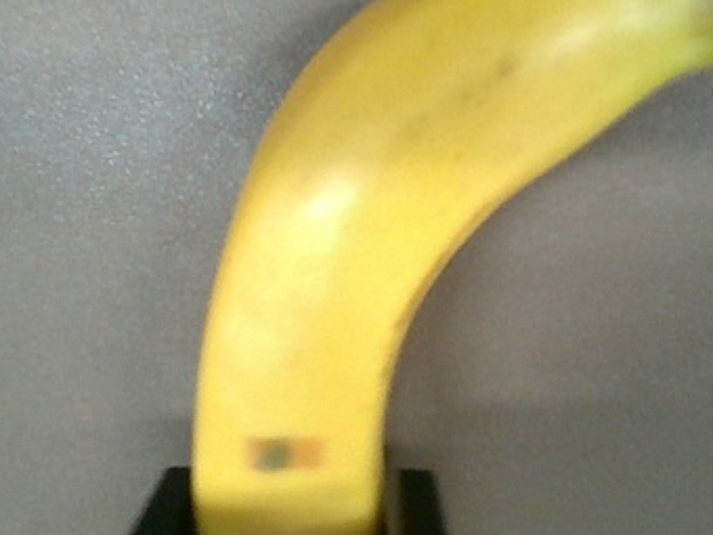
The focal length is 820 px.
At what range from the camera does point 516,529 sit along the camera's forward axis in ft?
0.557

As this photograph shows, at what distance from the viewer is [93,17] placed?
0.157 m

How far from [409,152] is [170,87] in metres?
0.060

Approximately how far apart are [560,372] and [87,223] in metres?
0.100

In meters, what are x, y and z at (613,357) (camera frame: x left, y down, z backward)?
(-0.050, 0.017, -0.160)

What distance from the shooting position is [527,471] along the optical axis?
0.547ft

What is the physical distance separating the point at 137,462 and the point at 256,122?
0.255 feet

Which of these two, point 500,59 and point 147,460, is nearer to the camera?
point 500,59

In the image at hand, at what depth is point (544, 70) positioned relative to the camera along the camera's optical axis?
0.120 metres

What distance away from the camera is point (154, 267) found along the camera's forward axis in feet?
0.545

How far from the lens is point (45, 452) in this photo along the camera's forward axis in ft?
0.584

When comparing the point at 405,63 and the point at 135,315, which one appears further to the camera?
the point at 135,315

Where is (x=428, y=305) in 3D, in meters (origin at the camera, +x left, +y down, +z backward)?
(-0.014, 0.007, -0.161)

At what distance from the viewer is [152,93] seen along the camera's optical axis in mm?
158

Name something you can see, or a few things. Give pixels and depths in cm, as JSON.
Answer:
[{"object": "banana", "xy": [361, 290], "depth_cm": 12.7}]

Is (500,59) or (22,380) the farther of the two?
(22,380)

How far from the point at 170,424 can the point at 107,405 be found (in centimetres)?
1.4

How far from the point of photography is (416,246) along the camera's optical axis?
12.7 cm
